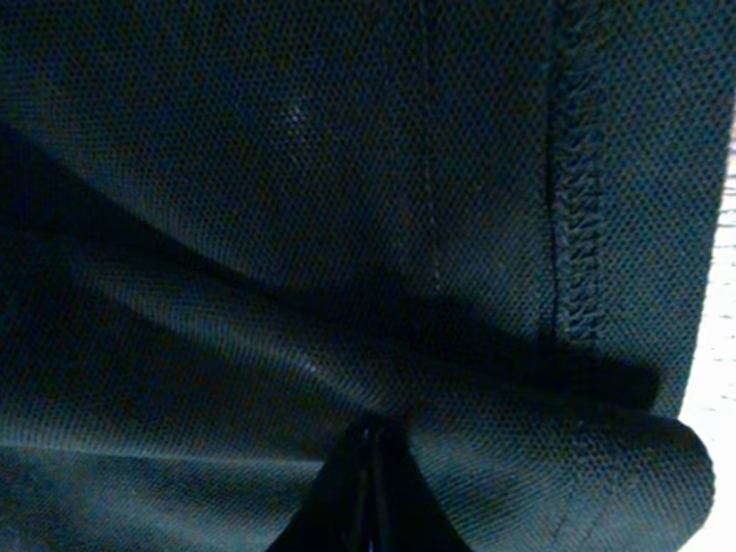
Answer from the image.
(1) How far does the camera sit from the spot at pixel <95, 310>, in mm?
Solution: Approximately 91 mm.
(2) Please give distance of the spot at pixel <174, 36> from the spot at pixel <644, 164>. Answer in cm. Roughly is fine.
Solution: 7 cm or so.
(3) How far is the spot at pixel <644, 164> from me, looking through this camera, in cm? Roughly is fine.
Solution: 6 cm, roughly.
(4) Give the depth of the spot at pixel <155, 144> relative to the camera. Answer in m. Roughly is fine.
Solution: Estimated at 0.08 m.
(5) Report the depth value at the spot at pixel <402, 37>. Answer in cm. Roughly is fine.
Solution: It's 6 cm away.
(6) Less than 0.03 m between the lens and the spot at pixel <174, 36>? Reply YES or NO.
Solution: NO
